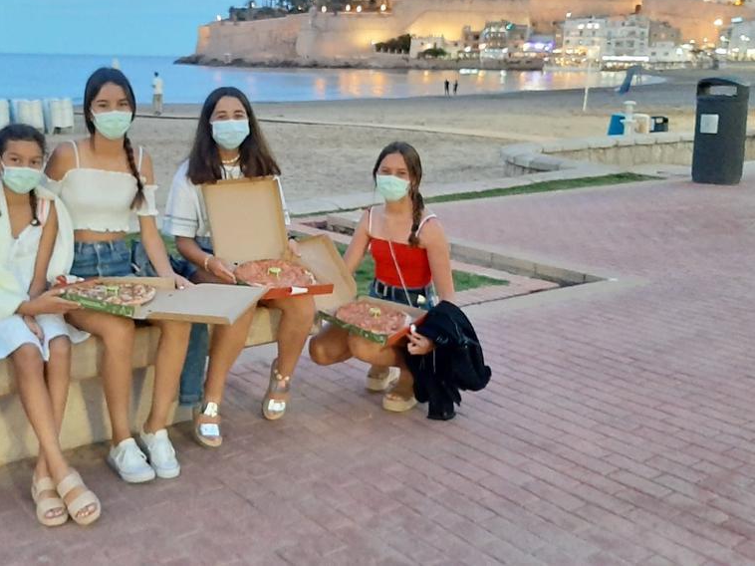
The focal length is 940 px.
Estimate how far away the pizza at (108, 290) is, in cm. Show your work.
Edge pixels: (61, 291), (156, 291)
True span ≈ 37.4 cm
Span in the image = 156 - 61 = 95 px
Distance from the camera = focal length × true span / span in the image = 940 × 37.4 / 95 = 370.1 cm
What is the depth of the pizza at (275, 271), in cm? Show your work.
Edge pixels: (233, 273), (311, 273)
True span ≈ 35.1 cm
Span in the image = 311 - 233 = 78 px
Distance from the camera = focal length × true span / span in the image = 940 × 35.1 / 78 = 423.0 cm
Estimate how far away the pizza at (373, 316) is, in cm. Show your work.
Edge pixels: (336, 309), (410, 325)
True span ≈ 35.3 cm
Span in the image = √((410 - 336)² + (325 - 309)²) = 76 px
Distance from the camera = focal length × true span / span in the image = 940 × 35.3 / 76 = 436.6 cm
